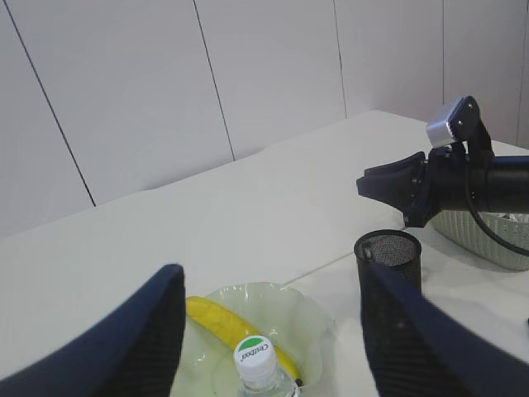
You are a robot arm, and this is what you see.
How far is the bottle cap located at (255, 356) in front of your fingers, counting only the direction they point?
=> 0.14 m.
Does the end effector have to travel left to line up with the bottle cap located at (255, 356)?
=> Yes.
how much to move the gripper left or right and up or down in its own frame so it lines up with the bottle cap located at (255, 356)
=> Left by 0.01 m, down by 0.16 m.
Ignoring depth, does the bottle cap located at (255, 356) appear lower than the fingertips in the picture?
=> Yes.
